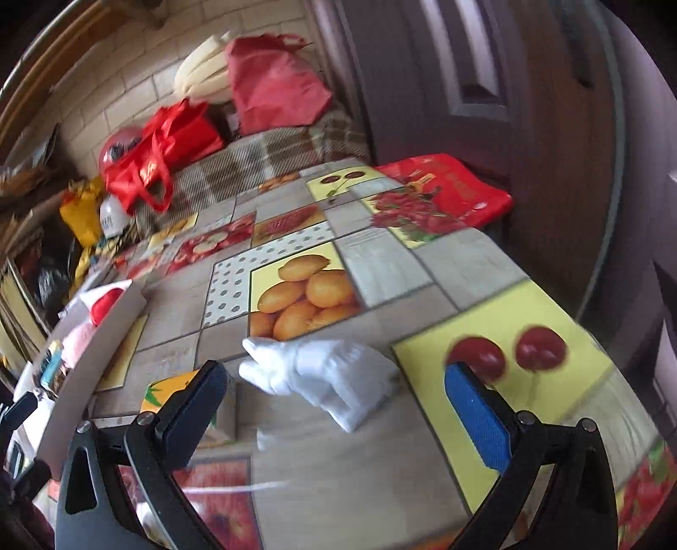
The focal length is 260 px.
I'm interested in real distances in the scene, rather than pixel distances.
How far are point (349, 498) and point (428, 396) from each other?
0.234 ft

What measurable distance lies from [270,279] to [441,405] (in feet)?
0.663

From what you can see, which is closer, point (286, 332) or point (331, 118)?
point (286, 332)

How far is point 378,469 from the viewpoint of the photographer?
0.350 feet

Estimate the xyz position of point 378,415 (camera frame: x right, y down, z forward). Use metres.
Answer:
(0.024, 0.072, 0.131)

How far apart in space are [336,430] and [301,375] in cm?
4.0

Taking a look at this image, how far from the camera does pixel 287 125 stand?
1.846 ft

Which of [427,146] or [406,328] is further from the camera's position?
[427,146]

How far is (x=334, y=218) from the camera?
32.7 centimetres

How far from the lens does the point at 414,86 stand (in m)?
0.540

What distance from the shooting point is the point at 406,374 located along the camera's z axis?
0.481ft

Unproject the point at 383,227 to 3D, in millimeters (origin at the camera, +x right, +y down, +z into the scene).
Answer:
(52, -64, 278)

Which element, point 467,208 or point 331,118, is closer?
point 467,208

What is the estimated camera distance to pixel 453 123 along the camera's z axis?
1.678 feet

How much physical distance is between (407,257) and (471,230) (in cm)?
7.4

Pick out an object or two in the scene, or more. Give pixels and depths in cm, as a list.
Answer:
- red bag (444, 191): 52.4 cm

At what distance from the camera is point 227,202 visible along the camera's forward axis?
0.556 m

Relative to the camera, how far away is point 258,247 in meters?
0.326
